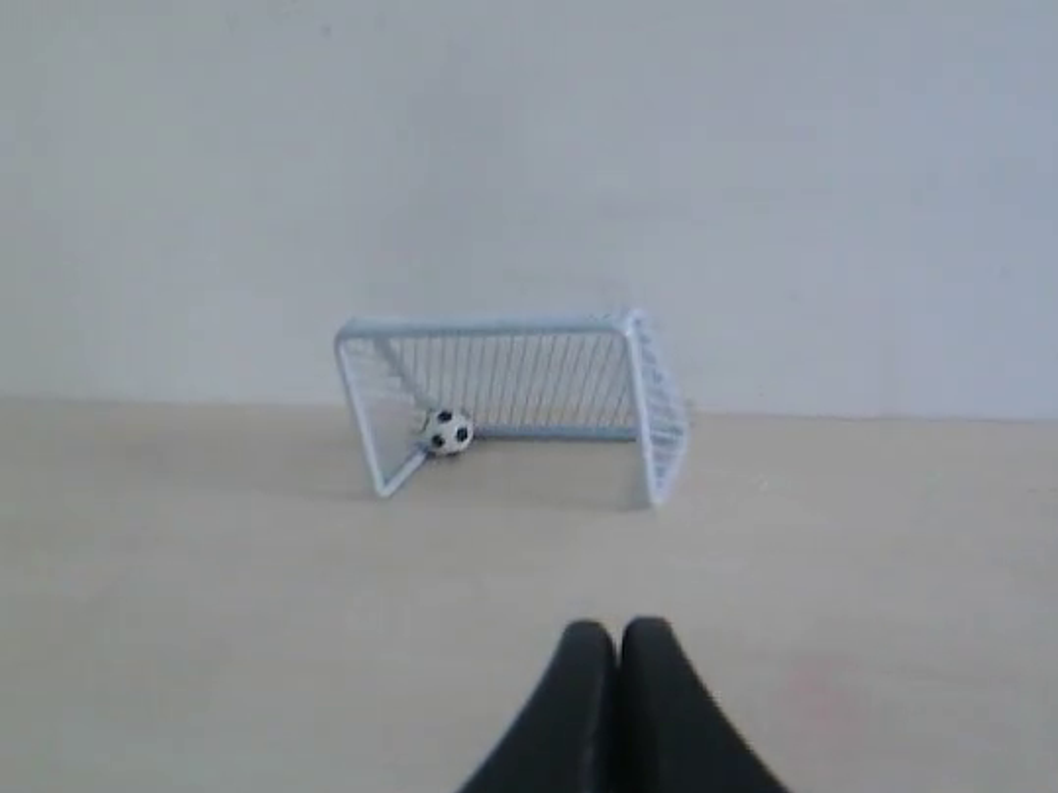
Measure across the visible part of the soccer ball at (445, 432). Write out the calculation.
Physical size ≈ 3.8 cm
Edge pixels: (419, 432), (472, 432)
Size in pixels = 472 - 419 = 53 px
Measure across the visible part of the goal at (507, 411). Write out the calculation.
Physical size ≈ 22.0 cm
Edge pixels: (354, 416), (683, 407)
Size in pixels = √((683 - 354)² + (416 - 407)²) = 329 px
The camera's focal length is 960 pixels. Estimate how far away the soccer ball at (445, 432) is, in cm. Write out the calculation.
Depth = focal length · physical size / size in pixels = 960 · 3.8 / 53 = 68.8 cm
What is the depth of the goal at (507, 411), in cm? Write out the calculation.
Depth = focal length · physical size / size in pixels = 960 · 22.0 / 329 = 64.2 cm
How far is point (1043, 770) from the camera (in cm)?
39.6
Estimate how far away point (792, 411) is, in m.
0.683
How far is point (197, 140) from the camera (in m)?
0.708
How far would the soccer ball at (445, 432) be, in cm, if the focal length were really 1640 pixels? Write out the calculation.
Depth = focal length · physical size / size in pixels = 1640 · 3.8 / 53 = 117.6 cm
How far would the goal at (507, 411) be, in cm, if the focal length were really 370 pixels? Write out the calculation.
Depth = focal length · physical size / size in pixels = 370 · 22.0 / 329 = 24.7 cm
